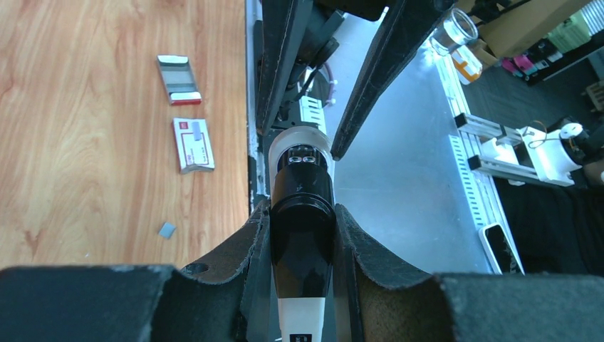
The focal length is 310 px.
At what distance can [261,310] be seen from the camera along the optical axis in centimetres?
9.1

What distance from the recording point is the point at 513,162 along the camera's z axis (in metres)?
0.784

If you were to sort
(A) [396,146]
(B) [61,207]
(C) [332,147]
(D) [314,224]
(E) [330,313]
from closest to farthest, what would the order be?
(D) [314,224]
(C) [332,147]
(B) [61,207]
(E) [330,313]
(A) [396,146]

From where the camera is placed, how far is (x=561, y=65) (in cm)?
328.8

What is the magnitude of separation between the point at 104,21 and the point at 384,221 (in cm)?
47.4

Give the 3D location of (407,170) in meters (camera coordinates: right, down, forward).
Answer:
(0.183, -0.006, 0.566)

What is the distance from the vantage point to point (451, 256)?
1.770ft

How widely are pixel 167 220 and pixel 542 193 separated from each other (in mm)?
959

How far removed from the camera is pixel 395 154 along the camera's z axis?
56.8 centimetres

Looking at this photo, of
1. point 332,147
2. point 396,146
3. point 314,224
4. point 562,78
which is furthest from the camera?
point 562,78

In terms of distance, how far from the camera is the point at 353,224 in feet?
0.376

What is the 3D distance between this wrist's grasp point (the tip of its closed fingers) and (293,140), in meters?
0.039

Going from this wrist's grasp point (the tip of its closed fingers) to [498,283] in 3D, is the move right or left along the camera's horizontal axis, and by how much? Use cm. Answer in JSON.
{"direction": "right", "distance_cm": 2.2}

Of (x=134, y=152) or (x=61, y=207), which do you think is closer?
(x=61, y=207)

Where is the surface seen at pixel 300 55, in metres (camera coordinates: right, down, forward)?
(-0.009, -0.149, 0.387)

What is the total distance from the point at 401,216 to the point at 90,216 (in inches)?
16.90

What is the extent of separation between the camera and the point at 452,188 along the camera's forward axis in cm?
61.9

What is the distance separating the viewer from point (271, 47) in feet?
0.405

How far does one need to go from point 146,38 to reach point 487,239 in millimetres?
665

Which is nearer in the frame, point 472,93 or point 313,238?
point 313,238

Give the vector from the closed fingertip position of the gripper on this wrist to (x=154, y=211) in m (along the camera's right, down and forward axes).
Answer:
(-0.163, 0.024, 0.181)

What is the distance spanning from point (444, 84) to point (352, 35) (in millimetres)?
287

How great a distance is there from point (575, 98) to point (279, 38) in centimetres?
560.1

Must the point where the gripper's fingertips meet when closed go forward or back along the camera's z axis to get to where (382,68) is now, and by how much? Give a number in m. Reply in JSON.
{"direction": "back", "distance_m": 0.028}

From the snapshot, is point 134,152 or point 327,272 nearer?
point 327,272

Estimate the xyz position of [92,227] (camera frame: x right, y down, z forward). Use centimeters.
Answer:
(-20.9, 5.2, 29.6)

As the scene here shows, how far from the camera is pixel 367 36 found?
0.669 m
